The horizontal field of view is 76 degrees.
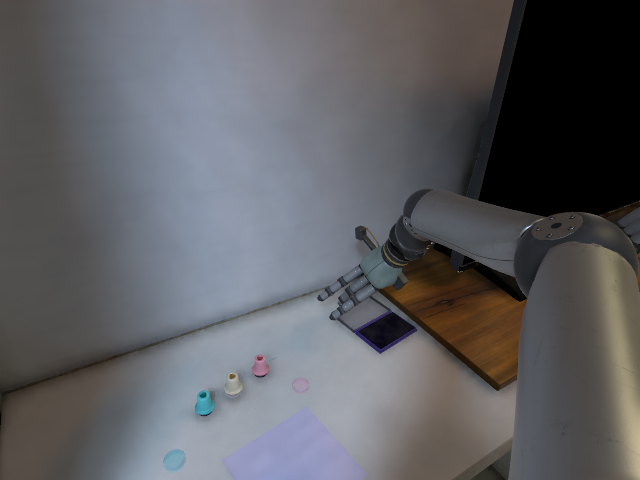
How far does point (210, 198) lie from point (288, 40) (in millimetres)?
306

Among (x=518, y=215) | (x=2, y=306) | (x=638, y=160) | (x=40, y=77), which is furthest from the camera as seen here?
(x=638, y=160)

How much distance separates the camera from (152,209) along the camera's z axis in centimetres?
70.3

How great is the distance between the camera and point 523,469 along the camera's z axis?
0.738 feet

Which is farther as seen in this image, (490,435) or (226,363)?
(226,363)

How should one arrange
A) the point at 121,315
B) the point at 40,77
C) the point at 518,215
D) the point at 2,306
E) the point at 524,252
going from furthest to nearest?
the point at 121,315 > the point at 2,306 > the point at 40,77 > the point at 518,215 > the point at 524,252

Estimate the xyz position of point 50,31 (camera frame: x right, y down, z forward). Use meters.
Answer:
(-0.349, -0.270, 0.532)

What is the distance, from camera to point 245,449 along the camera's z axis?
2.077ft

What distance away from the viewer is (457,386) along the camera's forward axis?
0.76 metres

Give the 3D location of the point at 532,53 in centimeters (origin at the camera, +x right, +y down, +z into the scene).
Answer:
(40.2, -35.3, 77.8)

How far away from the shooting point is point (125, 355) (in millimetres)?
793

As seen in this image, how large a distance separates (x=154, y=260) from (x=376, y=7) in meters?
0.62

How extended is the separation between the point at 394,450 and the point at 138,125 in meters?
0.64

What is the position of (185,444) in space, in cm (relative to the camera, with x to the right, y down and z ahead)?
(-20.8, 31.7, 63.7)

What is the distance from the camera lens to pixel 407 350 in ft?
2.74

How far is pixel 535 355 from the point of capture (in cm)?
28.1

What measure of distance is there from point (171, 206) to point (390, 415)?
52.1 centimetres

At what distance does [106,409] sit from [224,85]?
0.57 metres

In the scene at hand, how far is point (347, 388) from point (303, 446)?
0.454 ft

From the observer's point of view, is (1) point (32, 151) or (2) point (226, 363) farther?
(2) point (226, 363)

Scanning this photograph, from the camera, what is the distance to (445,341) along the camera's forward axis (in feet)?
2.75

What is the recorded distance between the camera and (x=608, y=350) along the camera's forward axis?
0.26m
